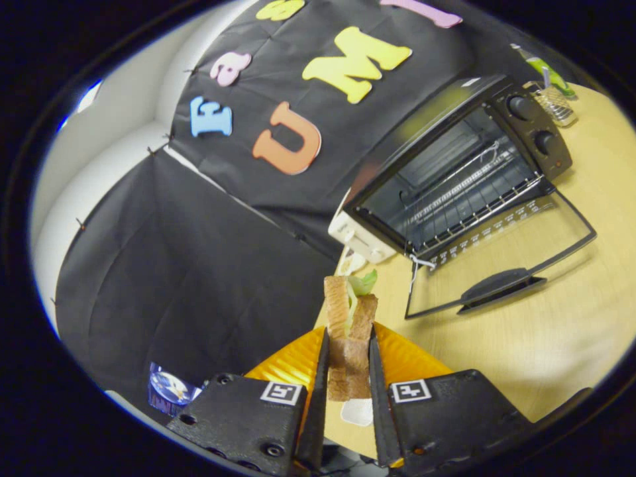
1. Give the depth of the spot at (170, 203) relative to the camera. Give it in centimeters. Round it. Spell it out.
Ninety-four centimetres.
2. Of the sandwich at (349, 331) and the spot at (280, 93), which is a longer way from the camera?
The spot at (280, 93).
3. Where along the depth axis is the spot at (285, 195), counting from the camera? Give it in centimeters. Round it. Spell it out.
One hundred six centimetres.
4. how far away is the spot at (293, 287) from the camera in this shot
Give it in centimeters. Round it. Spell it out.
One hundred two centimetres.
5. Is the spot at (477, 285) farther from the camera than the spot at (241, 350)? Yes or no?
No.
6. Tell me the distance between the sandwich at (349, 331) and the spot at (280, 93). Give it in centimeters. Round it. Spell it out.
One hundred centimetres.
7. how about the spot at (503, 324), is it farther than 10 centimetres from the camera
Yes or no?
Yes.
